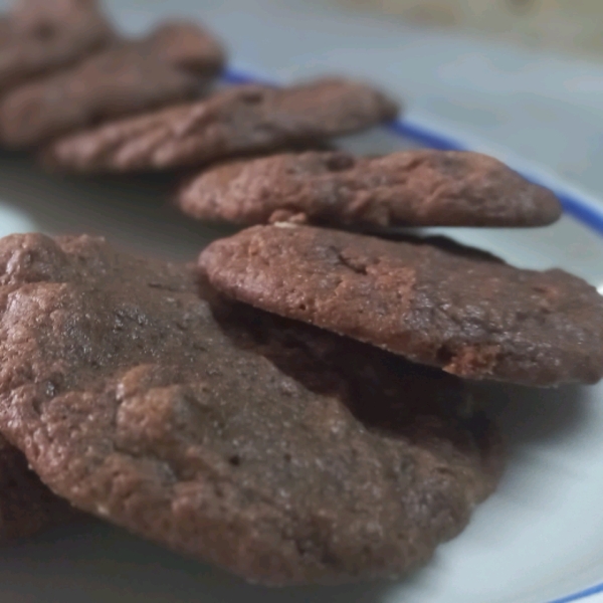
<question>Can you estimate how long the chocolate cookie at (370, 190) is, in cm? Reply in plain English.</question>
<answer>About 6.5 cm, I think.</answer>
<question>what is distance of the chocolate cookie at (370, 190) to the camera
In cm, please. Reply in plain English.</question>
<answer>Somewhere near 20.2 cm.</answer>
